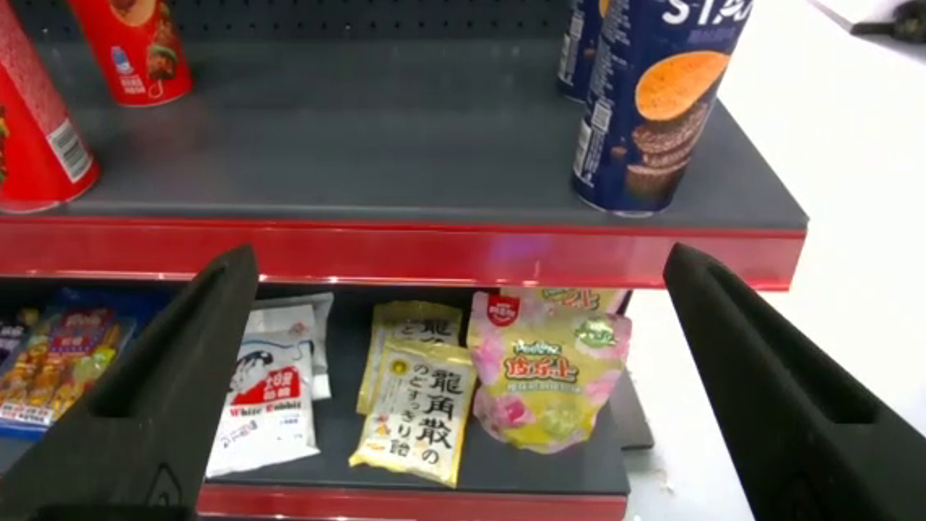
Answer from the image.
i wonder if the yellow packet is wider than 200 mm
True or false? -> False.
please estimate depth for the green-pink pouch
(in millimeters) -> 615 mm.
